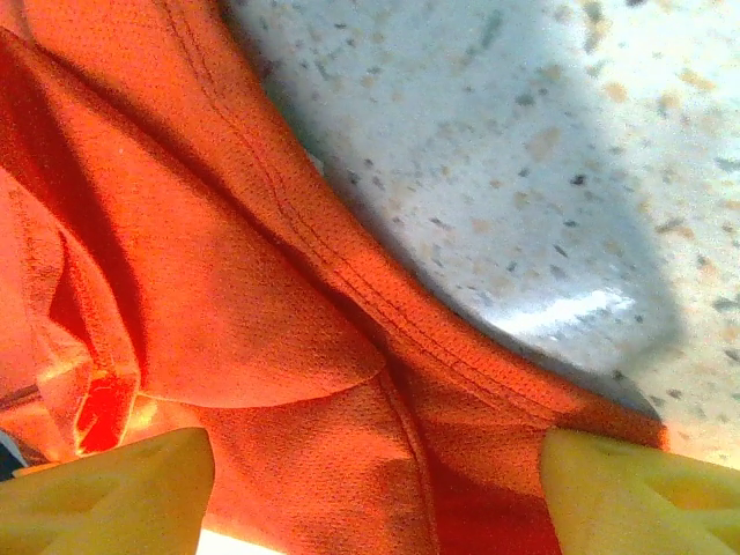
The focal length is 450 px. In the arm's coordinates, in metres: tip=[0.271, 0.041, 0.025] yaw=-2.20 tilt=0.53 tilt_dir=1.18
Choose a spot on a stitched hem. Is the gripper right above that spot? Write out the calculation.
Stitched hem: pixel (347, 278)
Going straight down, the gripper lands at: (396, 423)
Error right in the image ~ -0.015 m
Error up in the image ~ 0.030 m
Image right, in the arm's axes = (cos(yaw), sin(yaw)) = (cos(-2.20), sin(-2.20)) = (-0.589, -0.808)
Image up, in the arm's axes = (-sin(yaw), cos(yaw)) = (0.808, -0.589)
Move = error right * image right + error up * image up = -0.015 * (-0.589, -0.808) + 0.030 * (0.808, -0.589) = (0.033, -0.006) m
Target = tip + move = (0.271, 0.041) + (0.033, -0.006) = (0.304, 0.035) m
Length of the move = sqrt(0.033**2 + (-0.006)**2) = 0.034 m
Lined up (within 0.02 m)? 0.034 >= 0.02, so no
